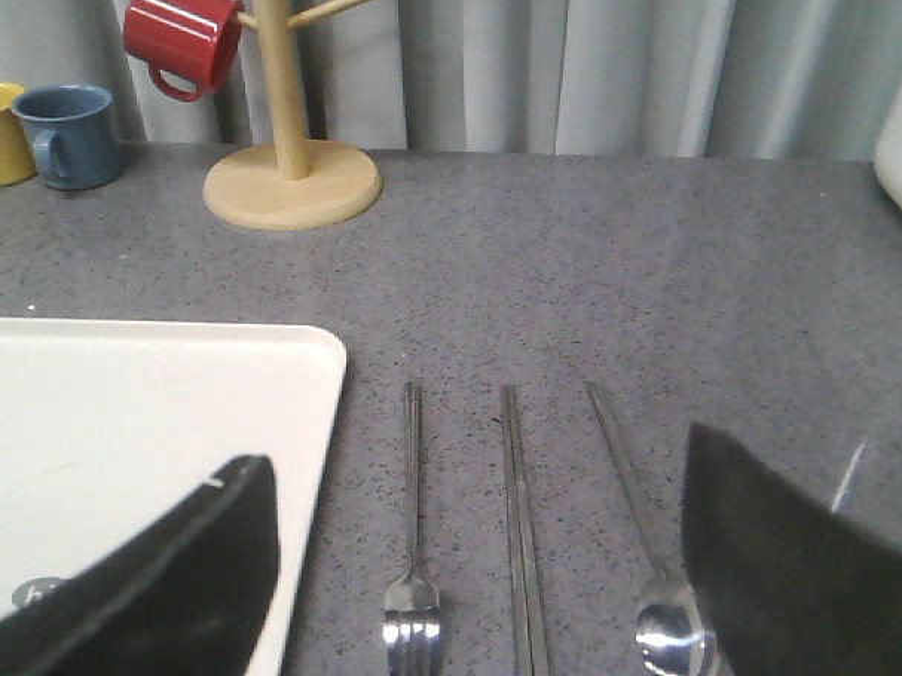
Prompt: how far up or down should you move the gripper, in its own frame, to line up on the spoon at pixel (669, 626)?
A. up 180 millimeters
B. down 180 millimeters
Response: B.

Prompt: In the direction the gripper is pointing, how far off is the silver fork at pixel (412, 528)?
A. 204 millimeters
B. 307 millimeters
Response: A.

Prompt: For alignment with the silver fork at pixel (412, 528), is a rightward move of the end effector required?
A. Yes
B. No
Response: B.

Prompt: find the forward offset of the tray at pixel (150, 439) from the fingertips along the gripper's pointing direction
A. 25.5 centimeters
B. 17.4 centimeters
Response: A.

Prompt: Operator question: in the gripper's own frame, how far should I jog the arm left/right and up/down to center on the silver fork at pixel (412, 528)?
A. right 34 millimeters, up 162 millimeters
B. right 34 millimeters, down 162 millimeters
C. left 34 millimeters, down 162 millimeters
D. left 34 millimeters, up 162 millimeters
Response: C.

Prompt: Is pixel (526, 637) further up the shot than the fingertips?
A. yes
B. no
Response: B.

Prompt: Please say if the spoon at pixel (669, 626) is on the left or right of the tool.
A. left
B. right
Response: B.

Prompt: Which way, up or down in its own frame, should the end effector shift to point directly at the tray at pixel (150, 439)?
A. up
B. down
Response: B.

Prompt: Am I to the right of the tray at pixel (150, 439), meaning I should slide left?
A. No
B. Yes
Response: B.

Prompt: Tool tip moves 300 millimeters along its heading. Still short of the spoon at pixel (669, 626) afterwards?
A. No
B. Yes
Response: A.

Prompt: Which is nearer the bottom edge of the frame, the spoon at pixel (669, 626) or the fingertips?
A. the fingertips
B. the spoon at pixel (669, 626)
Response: B.

